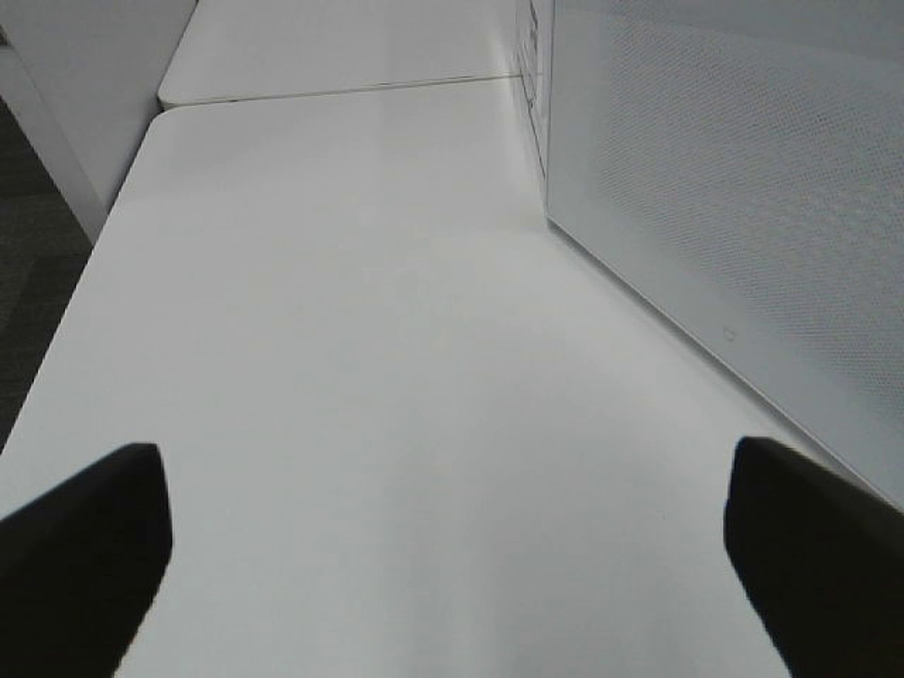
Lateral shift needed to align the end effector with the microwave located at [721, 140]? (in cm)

Right 14 centimeters.

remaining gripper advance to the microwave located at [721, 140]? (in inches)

Roughly 10 inches.

